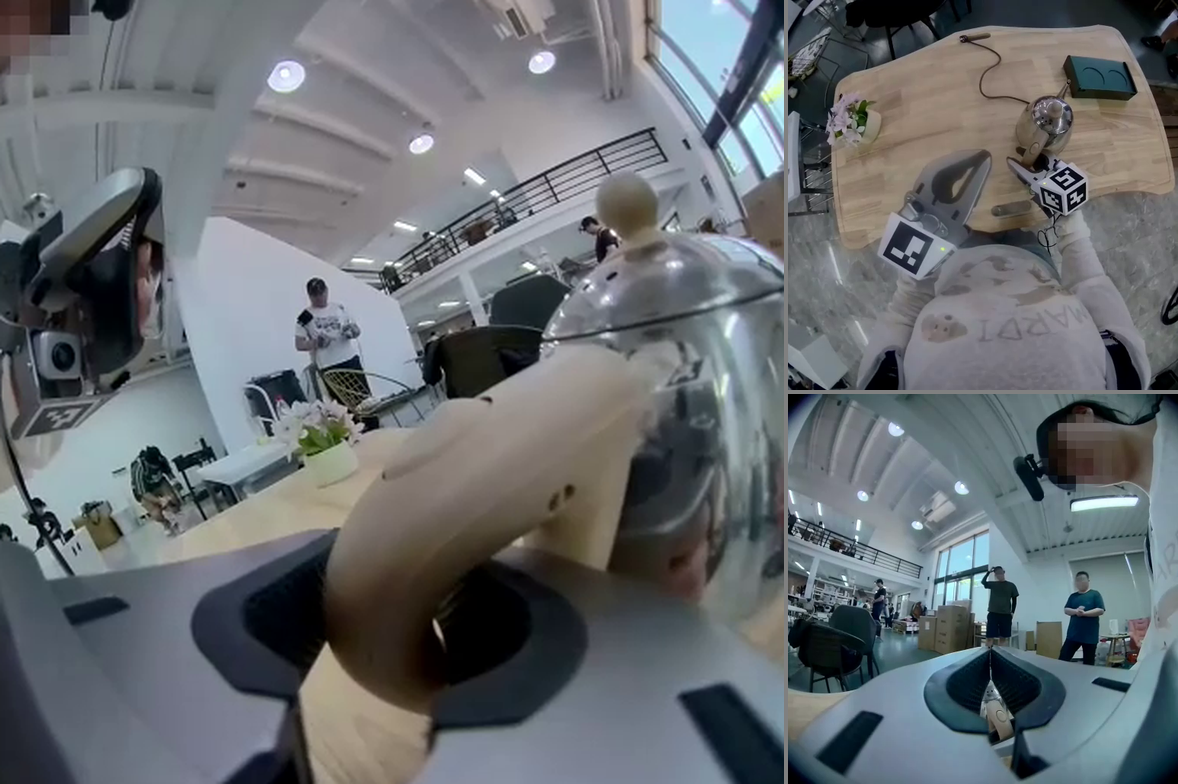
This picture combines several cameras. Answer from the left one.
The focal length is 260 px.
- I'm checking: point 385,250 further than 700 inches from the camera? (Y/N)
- N
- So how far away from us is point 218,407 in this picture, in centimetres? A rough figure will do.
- 227 centimetres
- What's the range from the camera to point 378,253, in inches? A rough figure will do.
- 276 inches
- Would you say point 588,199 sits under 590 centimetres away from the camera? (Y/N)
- Y
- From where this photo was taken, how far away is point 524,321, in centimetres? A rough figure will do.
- 105 centimetres
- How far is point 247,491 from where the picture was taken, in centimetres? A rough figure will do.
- 93 centimetres
